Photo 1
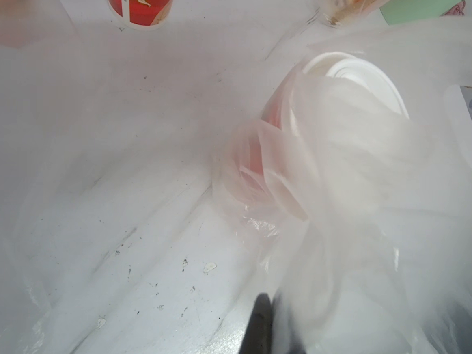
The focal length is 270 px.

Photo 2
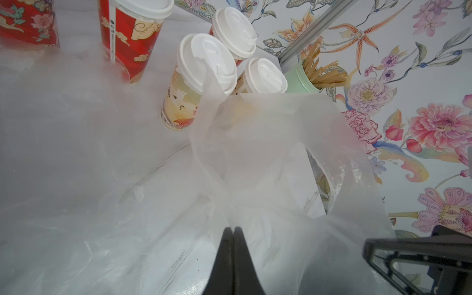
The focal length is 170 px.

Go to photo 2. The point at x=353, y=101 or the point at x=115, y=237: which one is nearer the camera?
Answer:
The point at x=115, y=237 is closer.
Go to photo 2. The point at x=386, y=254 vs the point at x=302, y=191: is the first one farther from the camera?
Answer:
No.
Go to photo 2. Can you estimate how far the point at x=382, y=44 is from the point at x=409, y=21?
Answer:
0.07m or so.
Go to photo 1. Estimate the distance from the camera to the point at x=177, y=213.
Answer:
It's about 0.28m away.
